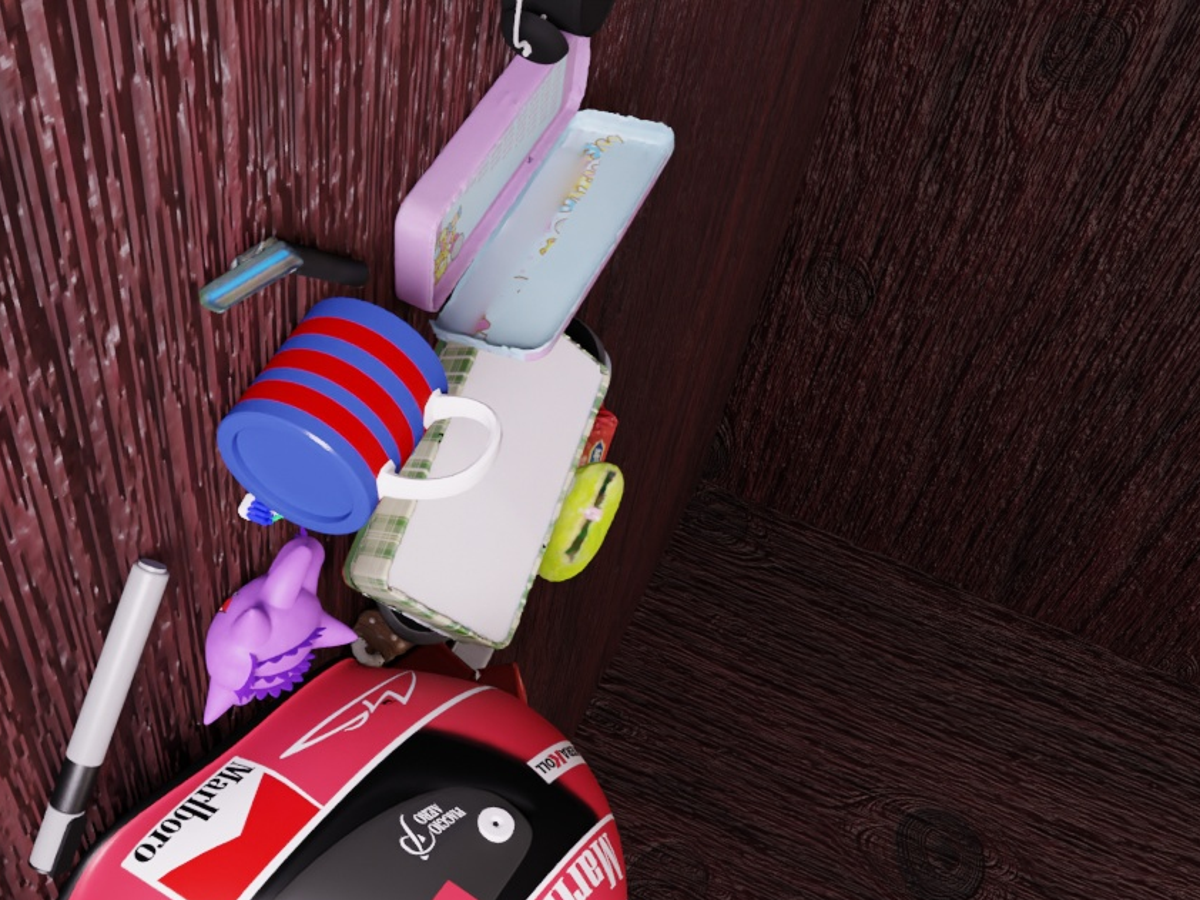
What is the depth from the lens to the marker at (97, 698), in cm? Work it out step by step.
Opposite edges: (153, 561), (43, 874)
Physical size across the line of sight: about 13.9 cm
Size in pixels = sqrt((153 - 43)^2 + (874 - 561)^2) = 332 px
Focal length: about 1310 px
Distance = focal length * physical size / size in pixels = 1310 * 13.9 / 332 = 54.8 cm
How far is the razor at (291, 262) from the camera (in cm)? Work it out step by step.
Opposite edges: (198, 298), (367, 266)
Physical size across the line of sight: about 7.3 cm
Size in pixels = sqrt((367 - 198)^2 + (298 - 266)^2) = 172 px
Distance = focal length * physical size / size in pixels = 1310 * 7.3 / 172 = 55.6 cm
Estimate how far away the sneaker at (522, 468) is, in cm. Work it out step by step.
Opposite edges: (580, 323), (475, 642)
Physical size across the line of sight: about 24.3 cm
Size in pixels = sqrt((580 - 475)^2 + (642 - 323)^2) = 336 px
Distance = focal length * physical size / size in pixels = 1310 * 24.3 / 336 = 94.7 cm
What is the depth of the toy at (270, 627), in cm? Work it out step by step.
Opposite edges: (303, 531), (205, 722)
Physical size across the line of sight: about 10.7 cm
Size in pixels = sqrt((303 - 205)^2 + (722 - 531)^2) = 215 px
Distance = focal length * physical size / size in pixels = 1310 * 10.7 / 215 = 65.2 cm
